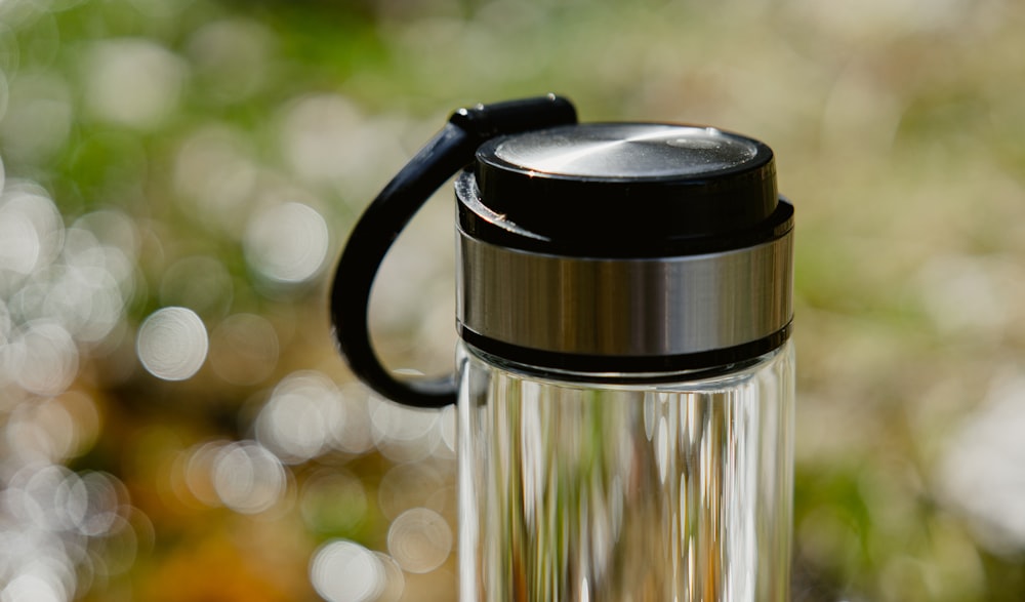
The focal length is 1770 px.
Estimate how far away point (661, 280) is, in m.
0.34
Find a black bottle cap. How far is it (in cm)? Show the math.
Position in the image: (623, 191)
Edges: (460, 191), (789, 206)
Span in the image = sqrt((789 - 460)^2 + (206 - 191)^2) = 329 px
True span: about 6.3 cm
Depth = focal length * true span / span in the image = 1770 * 6.3 / 329 = 33.9 cm
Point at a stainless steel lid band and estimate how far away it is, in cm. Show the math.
Position in the image: (625, 298)
Edges: (459, 298), (791, 302)
Span in the image = sqrt((791 - 459)^2 + (302 - 298)^2) = 332 px
True span: about 6.4 cm
Depth = focal length * true span / span in the image = 1770 * 6.4 / 332 = 34.1 cm
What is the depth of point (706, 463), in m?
0.36
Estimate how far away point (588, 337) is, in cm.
33.8
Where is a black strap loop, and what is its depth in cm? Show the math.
Position in the image: (396, 221)
Edges: (350, 365), (494, 104)
Span in the image = sqrt((494 - 350)^2 + (365 - 104)^2) = 298 px
True span: about 6.4 cm
Depth = focal length * true span / span in the image = 1770 * 6.4 / 298 = 38.0 cm
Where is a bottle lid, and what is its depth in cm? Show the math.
Position in the image: (622, 249)
Edges: (459, 246), (791, 252)
Span in the image = sqrt((791 - 459)^2 + (252 - 246)^2) = 332 px
True span: about 6.4 cm
Depth = focal length * true span / span in the image = 1770 * 6.4 / 332 = 34.1 cm
